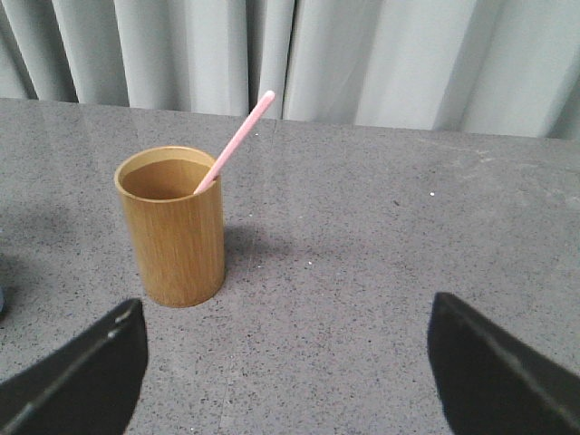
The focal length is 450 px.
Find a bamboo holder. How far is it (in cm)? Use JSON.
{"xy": [176, 226], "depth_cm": 34.9}
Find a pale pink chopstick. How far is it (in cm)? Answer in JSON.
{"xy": [268, 97], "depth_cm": 30.1}
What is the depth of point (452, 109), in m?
0.70
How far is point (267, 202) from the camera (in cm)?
54.5
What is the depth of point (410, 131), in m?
0.69
